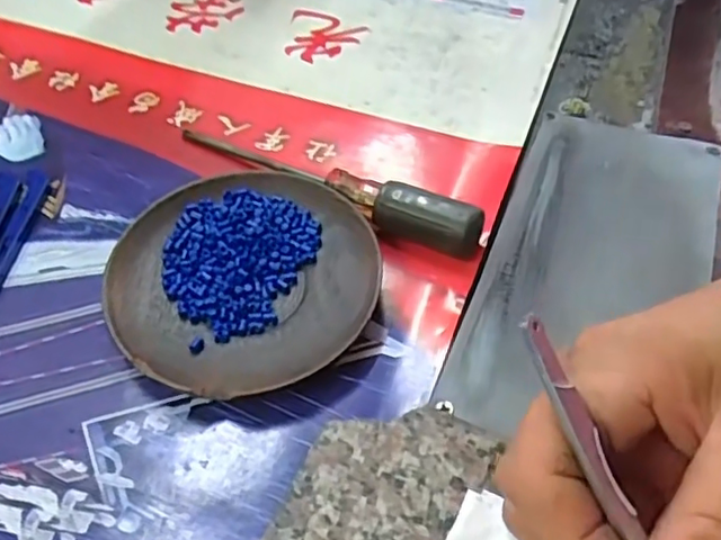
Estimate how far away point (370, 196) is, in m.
0.314
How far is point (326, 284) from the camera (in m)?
0.282
